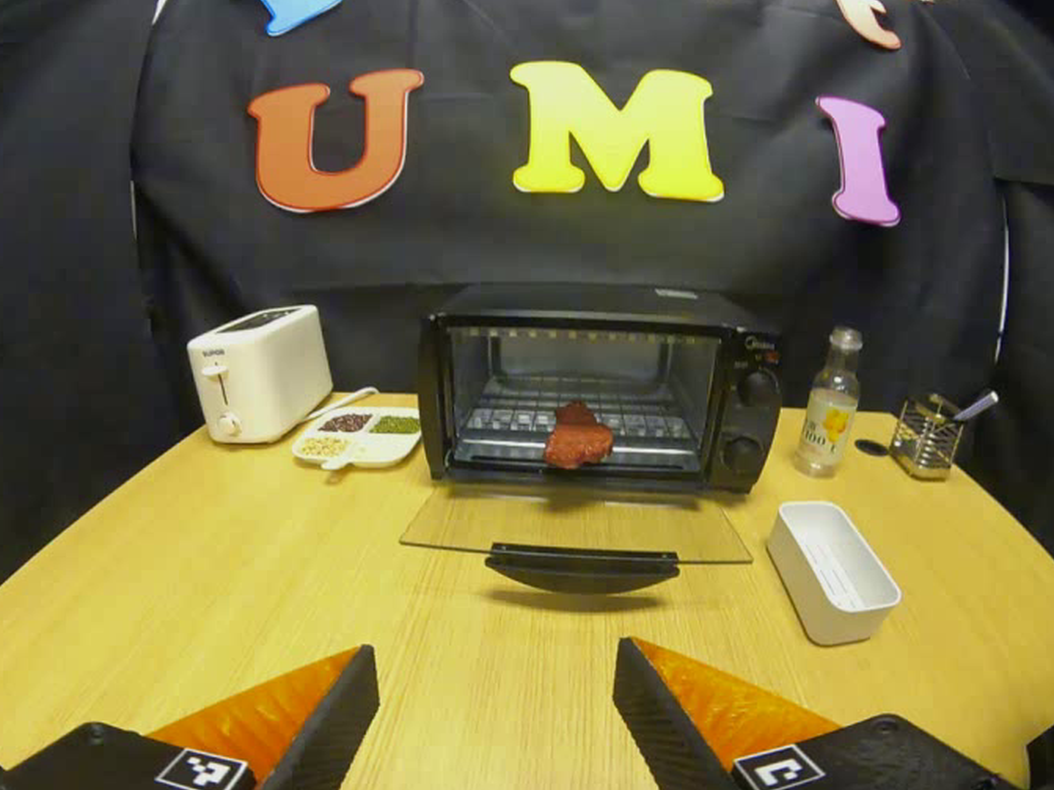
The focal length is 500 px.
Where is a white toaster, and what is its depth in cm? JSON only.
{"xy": [261, 371], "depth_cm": 53.7}
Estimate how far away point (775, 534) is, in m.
0.369
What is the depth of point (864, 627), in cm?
25.8
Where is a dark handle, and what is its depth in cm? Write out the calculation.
Pixel: (578, 567)
Edge pixels: (485, 566), (677, 576)
Size in the image = √((677 - 485)² + (576 - 566)²) = 192 px
Physical size ≈ 12.8 cm
Depth = focal length · physical size / size in the image = 500 · 12.8 / 192 = 33.3 cm
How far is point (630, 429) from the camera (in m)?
0.502
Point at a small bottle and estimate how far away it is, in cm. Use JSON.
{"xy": [828, 404], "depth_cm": 44.2}
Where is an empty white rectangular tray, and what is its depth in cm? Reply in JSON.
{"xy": [831, 570], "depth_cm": 34.1}
